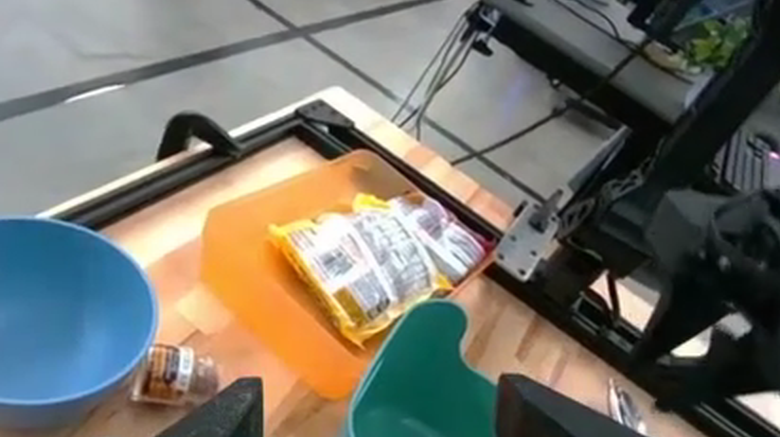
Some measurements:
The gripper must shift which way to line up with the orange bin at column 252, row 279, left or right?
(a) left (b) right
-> a
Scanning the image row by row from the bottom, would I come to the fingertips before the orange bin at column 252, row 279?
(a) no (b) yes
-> b
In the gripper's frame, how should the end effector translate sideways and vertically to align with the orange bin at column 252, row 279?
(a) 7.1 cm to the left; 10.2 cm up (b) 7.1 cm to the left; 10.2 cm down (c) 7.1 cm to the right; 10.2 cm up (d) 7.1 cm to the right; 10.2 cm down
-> b
